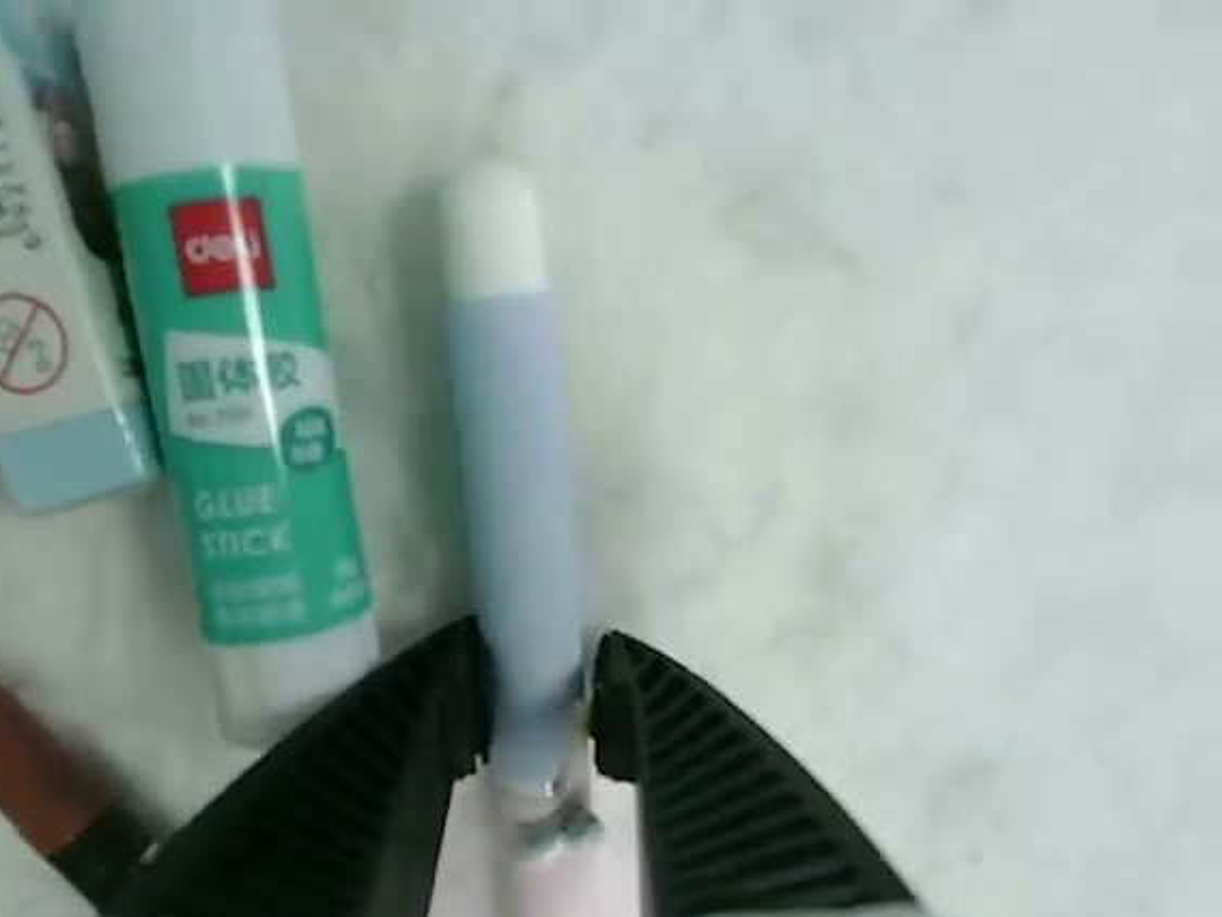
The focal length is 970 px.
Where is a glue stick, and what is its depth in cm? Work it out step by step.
Pixel: (183, 74)
Edge pixels: (150, 376), (326, 347)
Apparent span = sqrt((326 - 150)^2 + (376 - 347)^2) = 178 px
Actual span ≈ 1.8 cm
Depth = focal length * actual span / apparent span = 970 * 1.8 / 178 = 9.8 cm
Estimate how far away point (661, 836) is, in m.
0.092
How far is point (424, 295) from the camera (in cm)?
11.9
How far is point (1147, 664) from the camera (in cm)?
13.4
